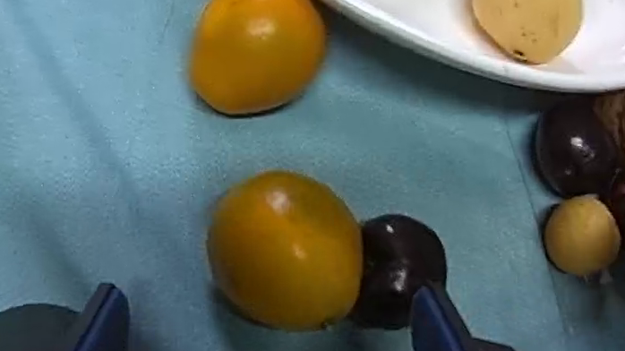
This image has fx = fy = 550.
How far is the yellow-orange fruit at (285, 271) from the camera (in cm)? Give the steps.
Physical size: about 3.9 cm
Endpoints: (285, 170), (285, 330)
Apparent size = 330 - 170 = 160 px
Distance from the camera = focal length * physical size / apparent size = 550 * 3.9 / 160 = 13.4 cm
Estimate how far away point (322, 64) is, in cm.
16.2
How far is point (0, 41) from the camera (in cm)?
16.0
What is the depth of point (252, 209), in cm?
12.8
